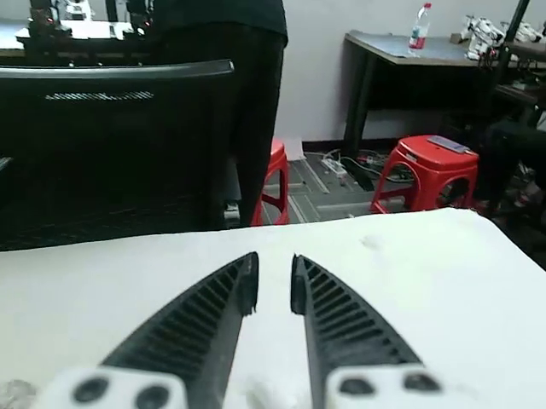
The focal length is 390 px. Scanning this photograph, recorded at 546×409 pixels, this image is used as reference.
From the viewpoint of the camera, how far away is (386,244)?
0.54m

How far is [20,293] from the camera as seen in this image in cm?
42.1

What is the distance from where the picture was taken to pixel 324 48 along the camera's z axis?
2159mm

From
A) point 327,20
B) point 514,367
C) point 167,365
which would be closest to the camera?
point 167,365

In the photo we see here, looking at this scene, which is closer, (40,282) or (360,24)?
(40,282)

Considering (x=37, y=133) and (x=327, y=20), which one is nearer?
(x=37, y=133)

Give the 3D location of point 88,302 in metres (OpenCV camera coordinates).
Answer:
(-0.192, 0.112, 0.416)

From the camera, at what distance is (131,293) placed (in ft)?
1.41

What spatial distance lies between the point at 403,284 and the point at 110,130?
0.43m

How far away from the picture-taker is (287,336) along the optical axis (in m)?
0.38

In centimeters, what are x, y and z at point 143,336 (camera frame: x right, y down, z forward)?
(-2.9, 3.3, 9.2)

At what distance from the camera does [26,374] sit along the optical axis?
0.34m

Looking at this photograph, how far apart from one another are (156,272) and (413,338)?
293 millimetres

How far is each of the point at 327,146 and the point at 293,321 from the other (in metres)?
2.20

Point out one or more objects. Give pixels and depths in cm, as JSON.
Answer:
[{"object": "black chair", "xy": [111, 128], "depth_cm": 51.8}]

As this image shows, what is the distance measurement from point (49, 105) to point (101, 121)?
0.197 feet

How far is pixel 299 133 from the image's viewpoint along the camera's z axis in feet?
7.93

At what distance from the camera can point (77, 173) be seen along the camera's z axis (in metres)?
0.55
